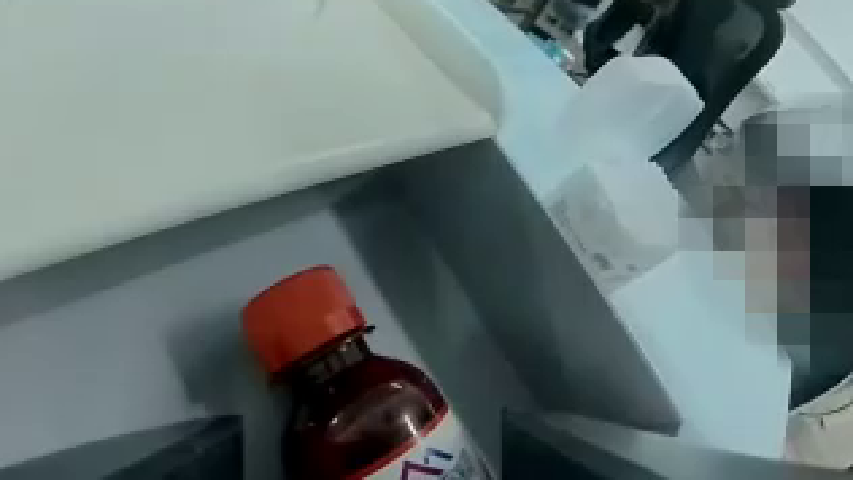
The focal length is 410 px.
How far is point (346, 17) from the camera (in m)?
0.14
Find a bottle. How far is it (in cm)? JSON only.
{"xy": [387, 473], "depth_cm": 7.8}
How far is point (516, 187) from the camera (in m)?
0.13
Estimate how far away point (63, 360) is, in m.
0.10
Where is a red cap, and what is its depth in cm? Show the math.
Position in the image: (309, 308)
Endpoints: (248, 342), (350, 291)
Size in the image = sqrt((350 - 248)^2 + (342 - 291)^2) = 114 px
Physical size: about 2.8 cm
Depth = focal length * physical size / size in the image = 410 * 2.8 / 114 = 10.1 cm
